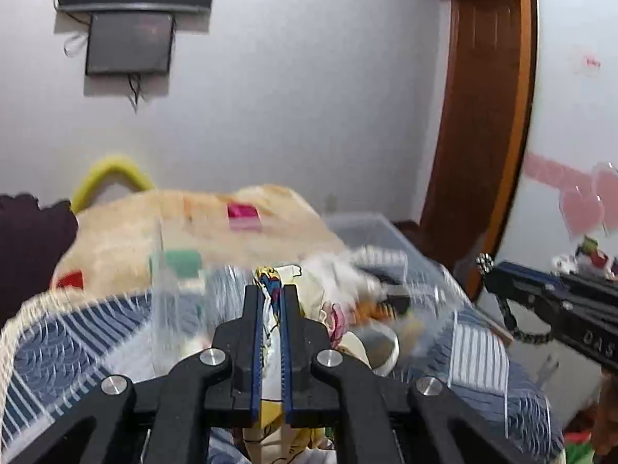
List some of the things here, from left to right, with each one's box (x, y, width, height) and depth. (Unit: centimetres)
beige blanket: [52, 186, 292, 113], 61.2 cm
yellow foam tube: [71, 154, 84, 60], 139.9 cm

